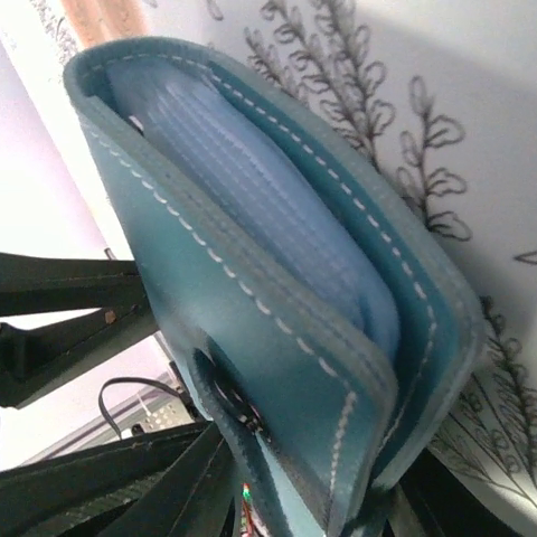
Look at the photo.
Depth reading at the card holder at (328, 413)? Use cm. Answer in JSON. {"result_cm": 5.6}
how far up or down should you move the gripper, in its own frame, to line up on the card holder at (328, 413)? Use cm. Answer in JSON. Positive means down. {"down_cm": -3.3}
